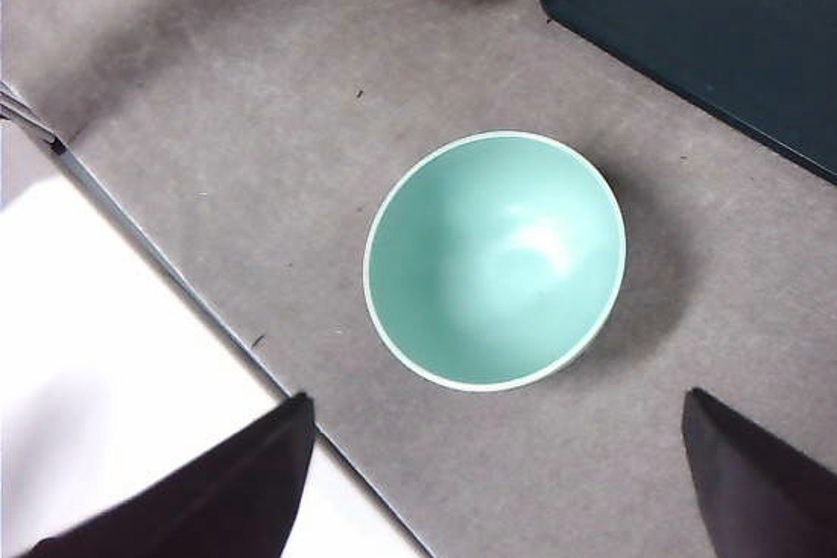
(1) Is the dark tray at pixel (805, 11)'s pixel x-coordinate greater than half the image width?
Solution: yes
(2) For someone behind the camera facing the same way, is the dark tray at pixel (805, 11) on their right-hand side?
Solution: yes
